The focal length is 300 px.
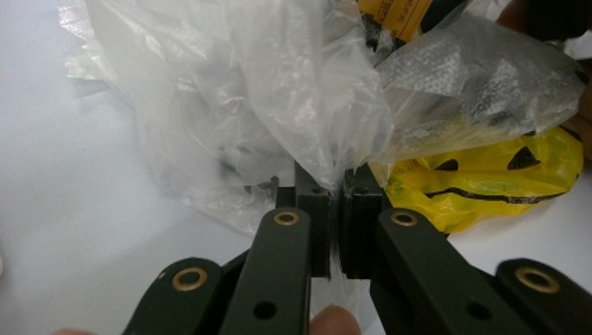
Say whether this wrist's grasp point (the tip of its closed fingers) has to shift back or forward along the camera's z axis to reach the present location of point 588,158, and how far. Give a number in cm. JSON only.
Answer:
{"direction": "forward", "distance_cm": 2.9}

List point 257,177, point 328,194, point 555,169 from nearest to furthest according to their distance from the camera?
point 328,194
point 257,177
point 555,169

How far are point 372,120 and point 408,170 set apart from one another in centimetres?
3.7

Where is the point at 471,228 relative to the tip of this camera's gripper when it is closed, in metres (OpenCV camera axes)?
(0.057, 0.021, 0.004)

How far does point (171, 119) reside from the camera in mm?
109

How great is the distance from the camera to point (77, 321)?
8.6cm

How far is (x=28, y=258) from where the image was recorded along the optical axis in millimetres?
93

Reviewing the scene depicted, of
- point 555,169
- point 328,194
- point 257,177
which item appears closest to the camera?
point 328,194

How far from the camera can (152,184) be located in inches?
4.32

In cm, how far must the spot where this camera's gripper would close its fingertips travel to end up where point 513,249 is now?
7.9

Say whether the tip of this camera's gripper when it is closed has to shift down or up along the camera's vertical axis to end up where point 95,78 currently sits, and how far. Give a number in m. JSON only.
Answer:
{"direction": "up", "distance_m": 0.040}

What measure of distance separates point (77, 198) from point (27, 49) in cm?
8.2

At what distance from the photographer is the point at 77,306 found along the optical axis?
0.290 feet

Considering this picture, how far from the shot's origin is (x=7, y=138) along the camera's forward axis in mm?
111

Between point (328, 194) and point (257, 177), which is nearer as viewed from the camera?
point (328, 194)

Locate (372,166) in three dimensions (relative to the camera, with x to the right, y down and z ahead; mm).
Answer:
(22, 0, 88)

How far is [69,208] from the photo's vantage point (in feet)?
0.334

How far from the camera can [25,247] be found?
9.4cm

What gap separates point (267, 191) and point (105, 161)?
0.208 feet

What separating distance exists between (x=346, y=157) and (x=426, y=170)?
0.049 m

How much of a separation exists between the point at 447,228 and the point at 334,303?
49 millimetres

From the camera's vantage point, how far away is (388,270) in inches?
2.51

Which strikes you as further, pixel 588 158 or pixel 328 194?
pixel 588 158

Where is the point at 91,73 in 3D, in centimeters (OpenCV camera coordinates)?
(-8.9, -4.1, 13.1)

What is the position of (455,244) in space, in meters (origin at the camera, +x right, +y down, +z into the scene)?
(0.058, 0.028, 0.110)

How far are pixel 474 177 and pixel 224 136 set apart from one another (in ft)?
0.316
